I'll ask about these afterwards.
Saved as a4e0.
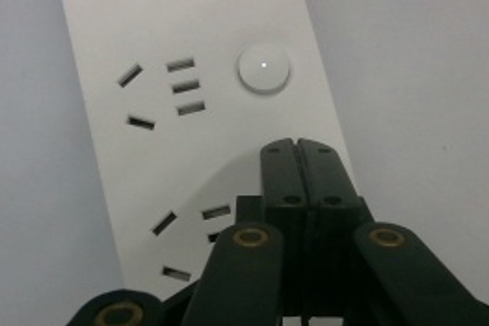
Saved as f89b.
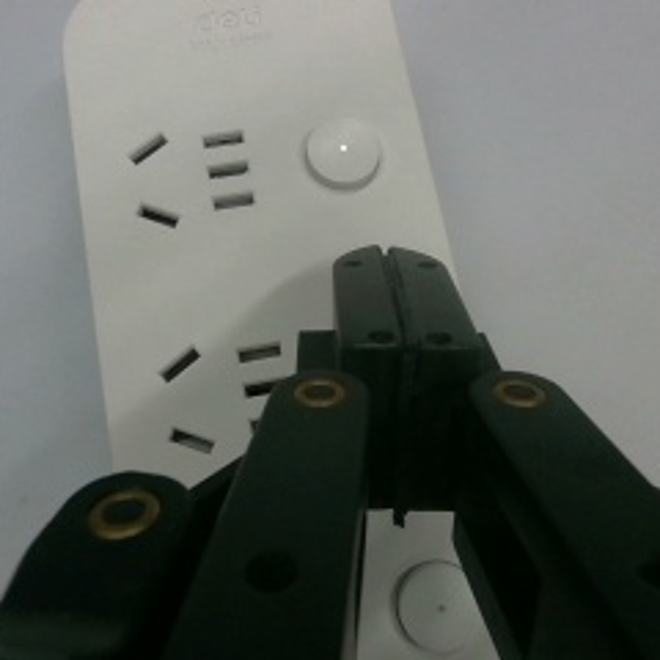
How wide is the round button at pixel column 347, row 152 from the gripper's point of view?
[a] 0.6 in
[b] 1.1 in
a
